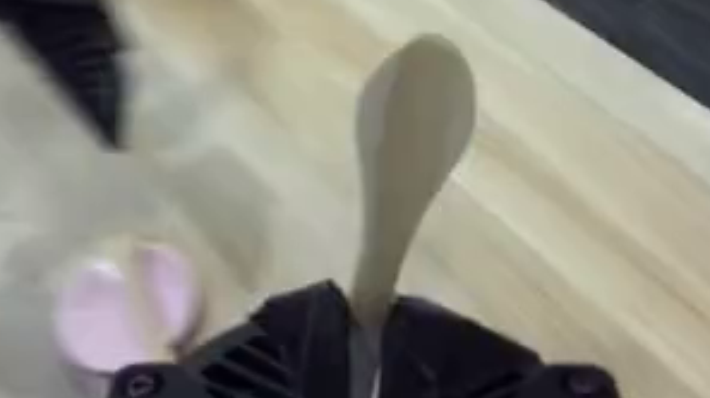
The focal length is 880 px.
> Could you estimate how far the spot at pixel (190,61) is from the camera?
A) 1813 mm B) 1039 mm C) 595 mm
C
> Could you estimate how far the spot at pixel (641,360) is from the camera?
A) 1596 mm B) 819 mm C) 215 mm D) 420 mm
D
> Could you estimate how far the spot at pixel (627,188) is from the camera?
A) 475 mm B) 951 mm
A
> Could you estimate how far the spot at pixel (675,166) is from the camera?
A) 477 mm B) 802 mm
A
> Could you estimate how far the spot at pixel (432,250) is from the camera?
A) 477 mm B) 229 mm C) 994 mm D) 110 mm
A
> Could you estimate how far the spot at pixel (581,353) is from the camera?
A) 244 mm B) 428 mm
B
> Now find how far the spot at pixel (432,250) is from the spot at pixel (581,353).
A) 51 mm B) 98 mm
B
> Depth estimate for the spot at pixel (322,204), please.
A) 508 mm B) 345 mm
A
